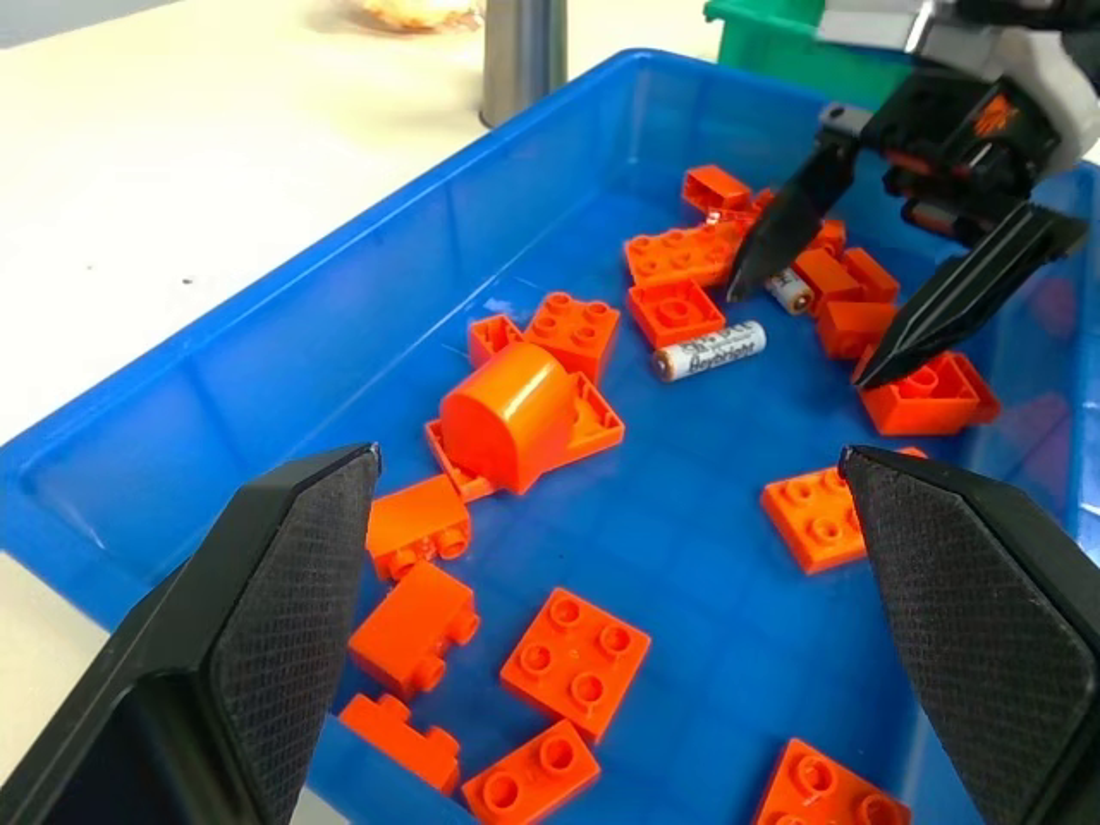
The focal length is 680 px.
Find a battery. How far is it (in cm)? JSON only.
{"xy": [734, 342], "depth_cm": 26.3}
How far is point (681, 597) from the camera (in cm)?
20.1
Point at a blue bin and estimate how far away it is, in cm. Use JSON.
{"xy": [341, 351], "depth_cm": 23.4}
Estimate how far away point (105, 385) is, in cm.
17.1
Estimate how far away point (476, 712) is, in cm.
17.5
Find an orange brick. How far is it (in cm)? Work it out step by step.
Location: (574, 662)
Opposite edges: (526, 632), (626, 692)
Size in the image = sqrt((626 - 526)^2 + (692 - 632)^2) = 117 px
True size ≈ 3.0 cm
Depth = focal length * true size / size in the image = 680 * 3.0 / 117 = 17.4 cm
